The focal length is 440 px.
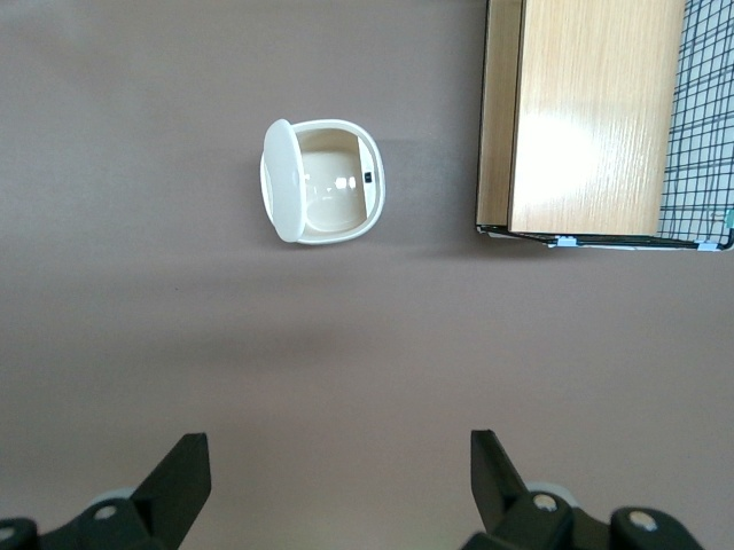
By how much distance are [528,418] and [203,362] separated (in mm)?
487

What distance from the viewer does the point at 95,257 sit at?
620 millimetres

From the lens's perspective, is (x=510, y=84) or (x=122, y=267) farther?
(x=122, y=267)

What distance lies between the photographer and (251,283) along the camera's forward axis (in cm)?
62.7

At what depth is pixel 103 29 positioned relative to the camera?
578 mm

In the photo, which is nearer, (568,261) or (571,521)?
(571,521)

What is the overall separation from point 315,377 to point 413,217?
0.271 metres

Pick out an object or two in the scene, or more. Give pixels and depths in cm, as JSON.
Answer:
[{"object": "wooden box", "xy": [586, 114], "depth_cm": 43.9}, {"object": "trash can", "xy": [323, 180], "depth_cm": 60.2}]

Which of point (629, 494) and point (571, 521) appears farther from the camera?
point (629, 494)

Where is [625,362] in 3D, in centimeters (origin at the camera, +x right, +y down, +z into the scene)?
(37.4, 12.8, 64.7)

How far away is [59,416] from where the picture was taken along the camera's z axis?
25.70 inches

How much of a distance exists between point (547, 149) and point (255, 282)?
0.412 meters

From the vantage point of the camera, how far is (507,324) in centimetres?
63.7

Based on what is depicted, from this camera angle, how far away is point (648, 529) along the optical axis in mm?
85

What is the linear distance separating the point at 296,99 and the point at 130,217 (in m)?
0.283

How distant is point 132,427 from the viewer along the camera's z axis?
2.152ft

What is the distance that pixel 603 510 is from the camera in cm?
67.9

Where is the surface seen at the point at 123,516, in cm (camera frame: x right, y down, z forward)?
(-5.3, 5.1, 9.3)
